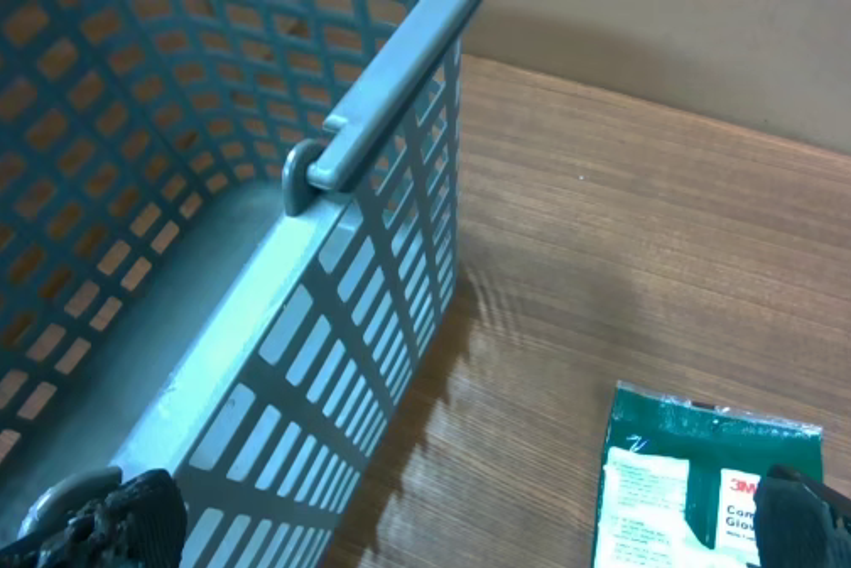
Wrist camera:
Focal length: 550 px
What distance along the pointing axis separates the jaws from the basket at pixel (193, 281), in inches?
13.2 inches

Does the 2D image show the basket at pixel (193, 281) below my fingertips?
no

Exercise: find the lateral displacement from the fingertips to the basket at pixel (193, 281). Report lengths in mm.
left 226 millimeters

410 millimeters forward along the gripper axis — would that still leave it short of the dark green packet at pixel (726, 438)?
no

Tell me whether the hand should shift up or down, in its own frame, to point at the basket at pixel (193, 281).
down

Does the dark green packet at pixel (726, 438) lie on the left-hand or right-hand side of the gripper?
right

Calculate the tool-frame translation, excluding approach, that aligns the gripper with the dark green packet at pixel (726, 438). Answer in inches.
right 6.8 inches, down 6.8 inches

